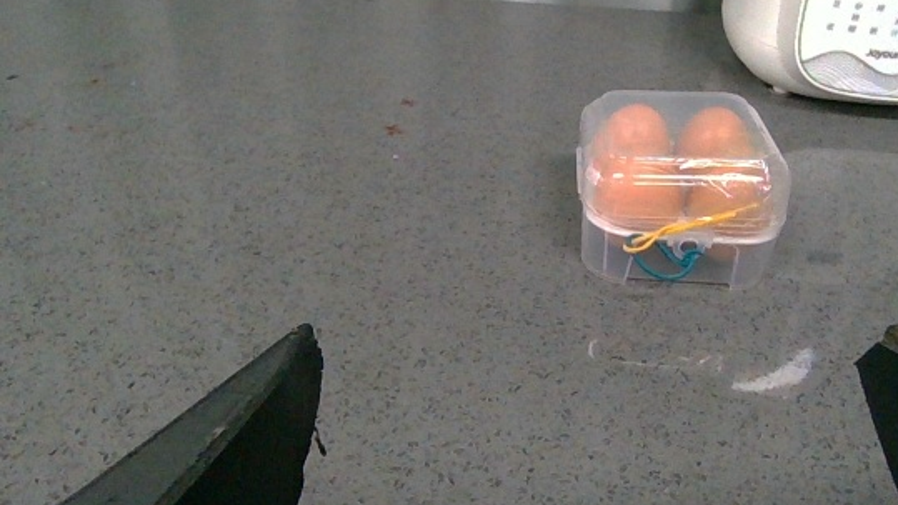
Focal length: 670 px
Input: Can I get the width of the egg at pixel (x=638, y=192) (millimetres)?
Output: 43 millimetres
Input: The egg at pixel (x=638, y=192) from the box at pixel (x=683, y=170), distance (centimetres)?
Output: 2.3 centimetres
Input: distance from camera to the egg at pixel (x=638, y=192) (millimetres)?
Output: 308 millimetres
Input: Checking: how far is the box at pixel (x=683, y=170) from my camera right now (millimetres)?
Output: 306 millimetres
